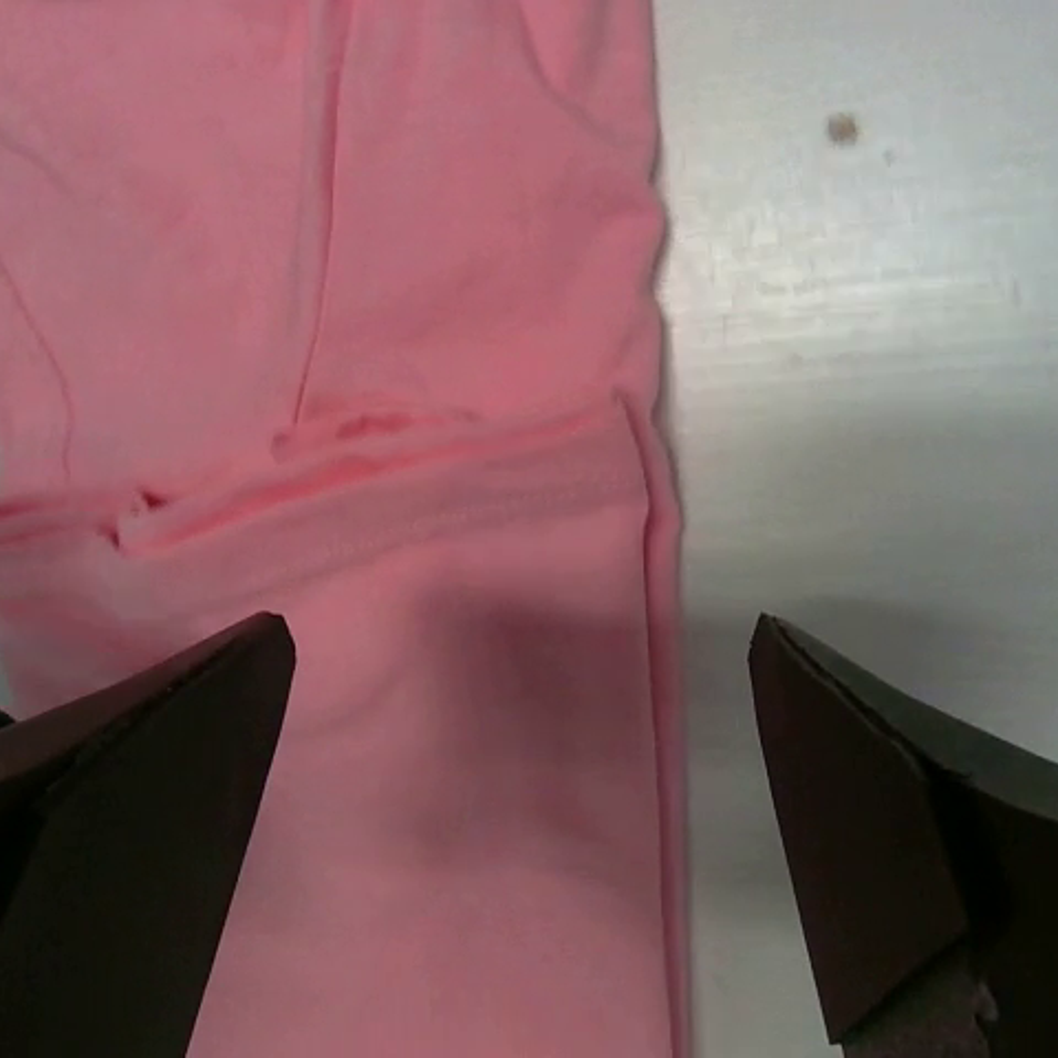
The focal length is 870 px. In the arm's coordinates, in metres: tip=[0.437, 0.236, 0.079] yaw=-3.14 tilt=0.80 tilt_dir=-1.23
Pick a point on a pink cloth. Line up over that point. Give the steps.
Pink cloth: pixel (287, 270)
Going straight down, the gripper lands at: (614, 575)
Offset right in the image ≈ -0.088 m
Offset up in the image ≈ 0.074 m
Image right, in the arm's axes = (cos(yaw), sin(yaw)) = (cos(-3.14), sin(-3.14)) = (-1.000, -0.002)
Image up, in the arm's axes = (-sin(yaw), cos(yaw)) = (0.002, -1.000)
Move = offset right × image right + offset up × image up = -0.088 × (-1.000, -0.002) + 0.074 × (0.002, -1.000) = (0.088, -0.074) m
New position = tip + move = (0.437, 0.236) + (0.088, -0.074) = (0.525, 0.162) m
Distance to move = √(0.088² + (-0.074)²) = 0.115 m
Already lined up (within 0.02 m)? 0.115 ≥ 0.02, so no
